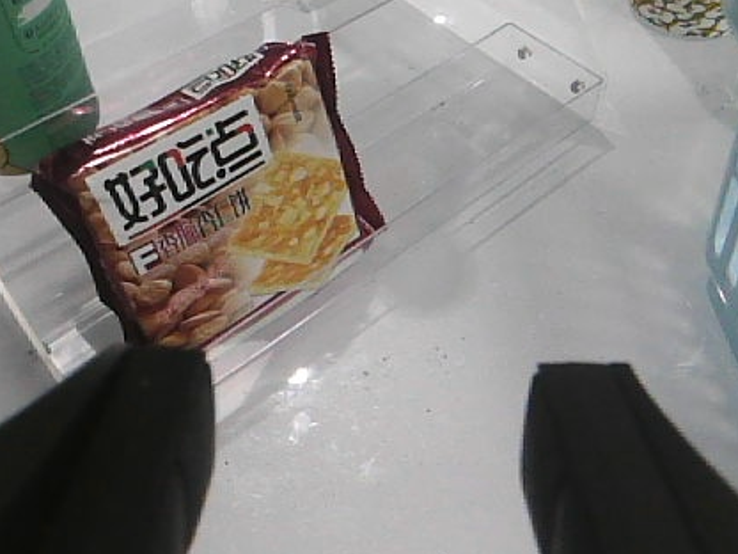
### Can you tell if the spot at pixel (6, 414) is more than 0.8 meters away from the camera? (Y/N)
N

### Can you tell if the spot at pixel (316, 98) is more than 0.2 meters away from the camera? (Y/N)
Y

### Can you tell if the spot at pixel (190, 103) is more than 0.2 meters away from the camera? (Y/N)
Y

### Can you tell if the spot at pixel (630, 61) is more than 0.3 meters away from the camera? (Y/N)
Y

### Can you tell if the spot at pixel (722, 150) is more than 1 meter away from the camera? (Y/N)
N

### Can you tell if the spot at pixel (680, 251) is more than 0.19 meters away from the camera? (Y/N)
Y

### Tell me how far into the scene the spot at pixel (623, 59) sits, measured from the camera.
Roughly 0.567 meters

